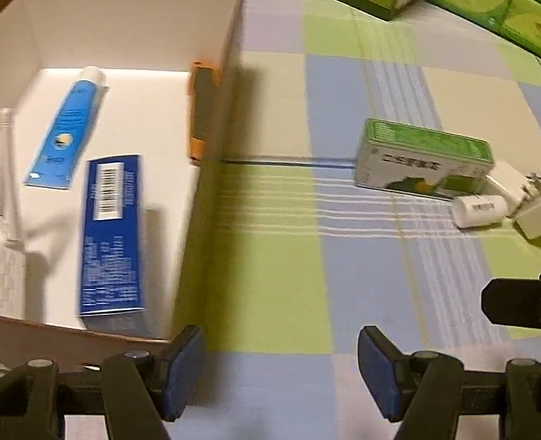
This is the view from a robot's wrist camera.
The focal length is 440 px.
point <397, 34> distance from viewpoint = 54.6 centimeters
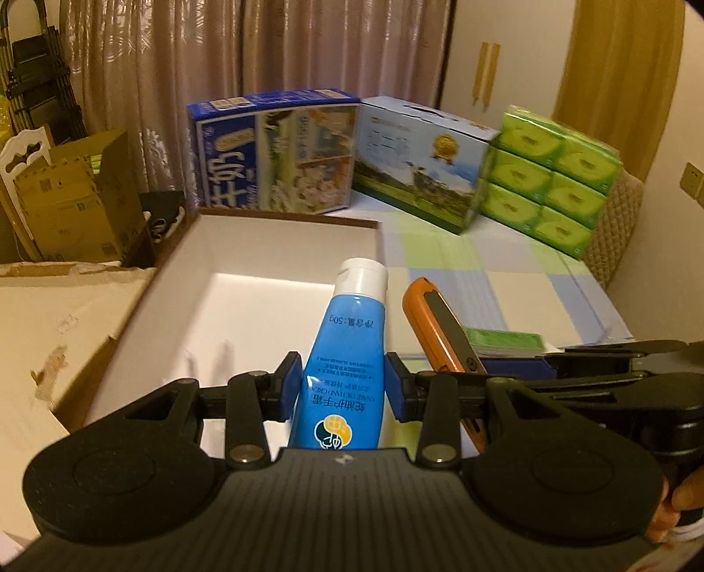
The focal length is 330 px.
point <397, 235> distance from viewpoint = 59.7 centimeters
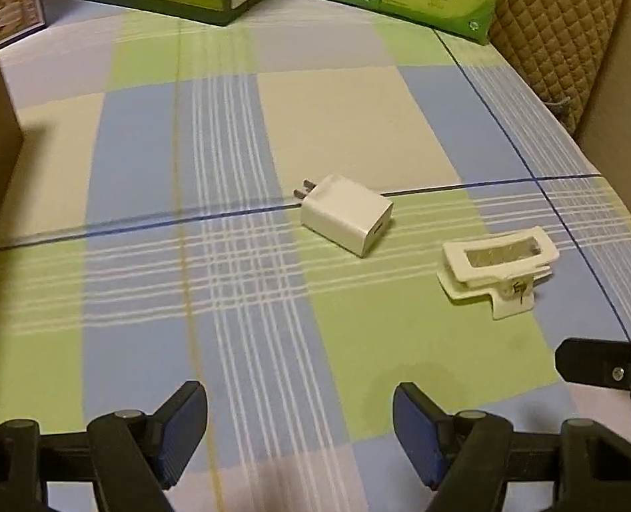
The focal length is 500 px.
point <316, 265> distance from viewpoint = 32.9 centimeters
